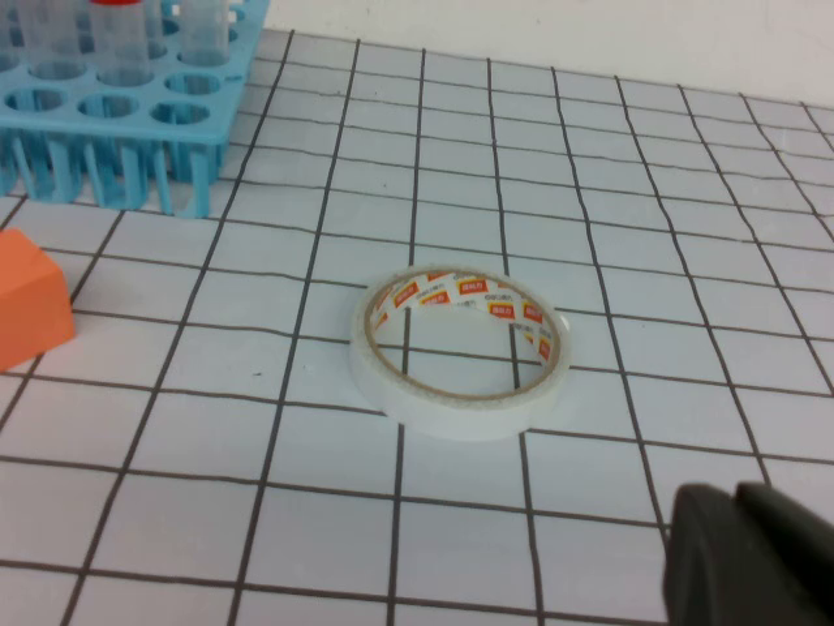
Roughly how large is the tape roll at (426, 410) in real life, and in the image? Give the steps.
Real size ≈ 9.2 cm
Opposite edges: (350, 346), (569, 360)
Size in the image = √((569 - 350)² + (360 - 346)²) = 219 px
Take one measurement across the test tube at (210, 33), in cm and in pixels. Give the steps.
Real size ≈ 2.4 cm
Opposite edges: (180, 33), (228, 33)
Size in the image = 228 - 180 = 48 px
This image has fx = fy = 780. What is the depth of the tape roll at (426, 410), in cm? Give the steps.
Depth = focal length · real size / size in the image = 780 · 9.2 / 219 = 32.8 cm
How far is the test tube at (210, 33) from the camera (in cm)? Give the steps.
Depth = focal length · real size / size in the image = 780 · 2.4 / 48 = 39.0 cm
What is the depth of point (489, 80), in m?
0.571
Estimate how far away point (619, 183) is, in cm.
48.8
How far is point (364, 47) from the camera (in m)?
0.585
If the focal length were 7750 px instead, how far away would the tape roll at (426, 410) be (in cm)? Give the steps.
Depth = focal length · real size / size in the image = 7750 · 9.2 / 219 = 325.6 cm
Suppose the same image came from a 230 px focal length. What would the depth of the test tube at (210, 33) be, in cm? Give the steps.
Depth = focal length · real size / size in the image = 230 · 2.4 / 48 = 11.5 cm
